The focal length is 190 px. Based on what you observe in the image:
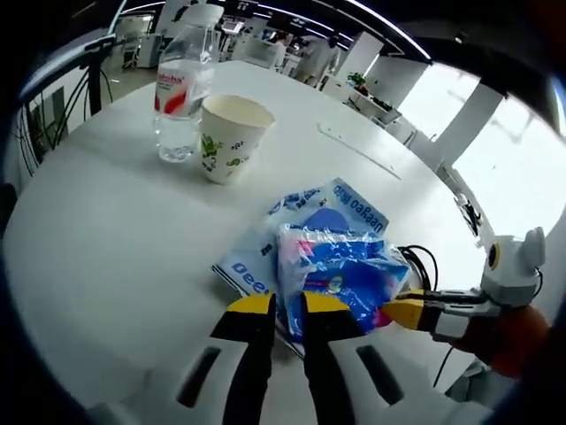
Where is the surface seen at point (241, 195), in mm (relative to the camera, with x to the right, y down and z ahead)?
(-51, -17, 199)

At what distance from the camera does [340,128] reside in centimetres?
49.7

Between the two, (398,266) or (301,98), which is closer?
(398,266)

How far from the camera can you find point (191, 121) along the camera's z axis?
0.505 ft

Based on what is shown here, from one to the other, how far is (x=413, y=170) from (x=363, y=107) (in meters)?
3.241

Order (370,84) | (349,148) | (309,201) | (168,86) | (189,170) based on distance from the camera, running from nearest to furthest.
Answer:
(168,86)
(189,170)
(309,201)
(349,148)
(370,84)

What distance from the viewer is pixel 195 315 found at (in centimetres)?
11.0

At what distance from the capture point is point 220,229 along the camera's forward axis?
0.164 m

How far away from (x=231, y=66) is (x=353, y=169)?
2.168 feet

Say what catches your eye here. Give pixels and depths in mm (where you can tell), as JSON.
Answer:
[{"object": "blue plastic packet", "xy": [332, 265], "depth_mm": 148}, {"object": "white table", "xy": [106, 230]}, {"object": "water bottle", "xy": [180, 84]}, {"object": "paper cup", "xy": [227, 135], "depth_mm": 145}, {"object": "thin pale strip", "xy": [359, 152], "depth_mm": 443}]

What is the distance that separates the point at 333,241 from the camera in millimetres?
166

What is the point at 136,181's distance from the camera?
0.149 m

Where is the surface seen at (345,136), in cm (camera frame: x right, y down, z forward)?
(15.6, -20.4, 46.8)

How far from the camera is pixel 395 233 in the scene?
286 millimetres

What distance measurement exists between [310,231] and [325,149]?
0.246m

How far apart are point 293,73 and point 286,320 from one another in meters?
2.984

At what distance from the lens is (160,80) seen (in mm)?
107

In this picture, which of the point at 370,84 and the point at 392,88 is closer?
the point at 392,88
